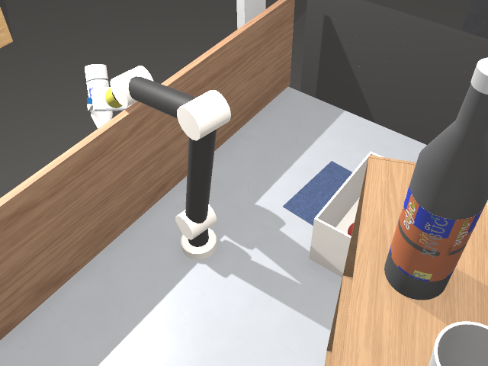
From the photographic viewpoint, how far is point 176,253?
4.810ft

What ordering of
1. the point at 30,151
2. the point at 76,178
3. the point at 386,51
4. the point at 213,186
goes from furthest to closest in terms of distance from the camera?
the point at 30,151
the point at 386,51
the point at 213,186
the point at 76,178

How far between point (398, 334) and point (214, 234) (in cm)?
90.2

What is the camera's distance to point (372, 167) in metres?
0.79

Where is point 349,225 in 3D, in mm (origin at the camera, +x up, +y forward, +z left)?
(-121, 1520, -301)

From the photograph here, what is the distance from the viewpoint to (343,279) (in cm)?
102.5

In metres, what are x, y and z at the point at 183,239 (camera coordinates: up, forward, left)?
(-0.155, 1.454, 0.165)

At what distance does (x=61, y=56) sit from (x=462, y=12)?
2.85 m

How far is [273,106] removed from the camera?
1.90m

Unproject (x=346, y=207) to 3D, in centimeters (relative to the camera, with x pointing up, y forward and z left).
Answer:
(-7.1, 151.8, -29.2)

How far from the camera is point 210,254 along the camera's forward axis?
4.748 feet

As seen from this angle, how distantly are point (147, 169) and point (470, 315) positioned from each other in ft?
3.39

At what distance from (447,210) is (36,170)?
8.672 ft

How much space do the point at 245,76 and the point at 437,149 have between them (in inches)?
49.13

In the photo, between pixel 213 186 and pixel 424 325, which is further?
pixel 213 186

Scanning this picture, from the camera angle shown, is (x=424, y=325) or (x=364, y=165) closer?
(x=424, y=325)

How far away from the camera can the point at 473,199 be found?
50.3 centimetres

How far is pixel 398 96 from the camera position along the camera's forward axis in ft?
6.11

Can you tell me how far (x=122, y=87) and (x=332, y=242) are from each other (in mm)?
637

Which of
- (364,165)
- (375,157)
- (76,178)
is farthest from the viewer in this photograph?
(364,165)

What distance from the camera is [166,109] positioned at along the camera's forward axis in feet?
3.72

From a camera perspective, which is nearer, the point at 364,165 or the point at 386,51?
the point at 364,165

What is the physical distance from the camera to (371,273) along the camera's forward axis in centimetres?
66.0
